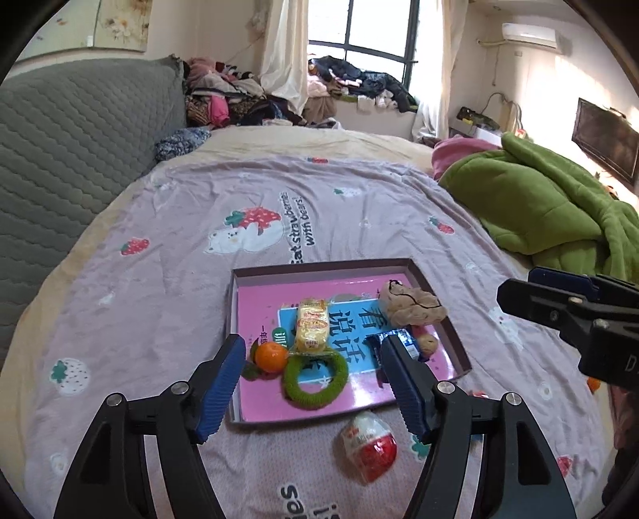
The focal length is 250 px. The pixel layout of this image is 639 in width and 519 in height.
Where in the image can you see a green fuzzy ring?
[315,375]

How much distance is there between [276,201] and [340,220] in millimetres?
160

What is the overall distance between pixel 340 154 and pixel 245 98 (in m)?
1.095

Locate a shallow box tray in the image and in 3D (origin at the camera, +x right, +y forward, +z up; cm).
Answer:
(455, 335), at (19.9, 30.3, -8.8)

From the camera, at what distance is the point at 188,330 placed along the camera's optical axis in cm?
29.9

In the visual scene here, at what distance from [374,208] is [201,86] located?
5.193 ft

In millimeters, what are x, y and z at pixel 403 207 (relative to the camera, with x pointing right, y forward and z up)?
(226, 595, 172)

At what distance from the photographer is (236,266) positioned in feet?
1.309

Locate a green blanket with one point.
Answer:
(550,207)

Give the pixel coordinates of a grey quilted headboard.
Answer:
[72, 151]

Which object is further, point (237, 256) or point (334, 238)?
point (334, 238)

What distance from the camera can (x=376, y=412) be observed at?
24.9cm

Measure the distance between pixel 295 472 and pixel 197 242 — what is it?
411 mm

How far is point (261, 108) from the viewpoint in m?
1.453

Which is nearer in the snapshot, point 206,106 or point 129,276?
point 129,276

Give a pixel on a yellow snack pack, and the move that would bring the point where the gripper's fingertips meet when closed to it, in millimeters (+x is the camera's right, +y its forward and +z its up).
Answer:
[312,325], offset (-3, 159, -26)

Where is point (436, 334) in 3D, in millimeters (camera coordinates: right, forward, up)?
(182, 332, -91)

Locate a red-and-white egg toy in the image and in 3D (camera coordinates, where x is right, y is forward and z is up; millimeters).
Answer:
(369, 447), at (49, 181, -158)

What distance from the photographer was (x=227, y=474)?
17.7cm

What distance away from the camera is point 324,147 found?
1.009 meters

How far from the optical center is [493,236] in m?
0.549

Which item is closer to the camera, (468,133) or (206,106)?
(206,106)

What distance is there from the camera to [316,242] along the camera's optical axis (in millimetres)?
469
